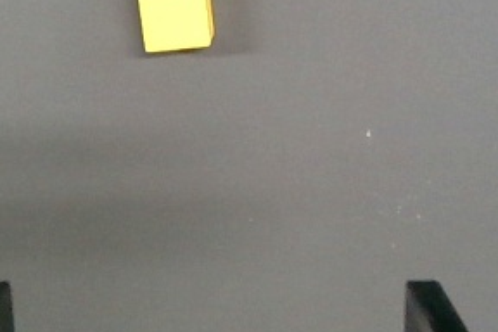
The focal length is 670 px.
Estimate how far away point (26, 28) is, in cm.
54.8
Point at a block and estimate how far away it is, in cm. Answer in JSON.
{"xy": [175, 6], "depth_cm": 49.6}
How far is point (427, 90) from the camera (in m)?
0.556
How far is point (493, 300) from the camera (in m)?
0.589
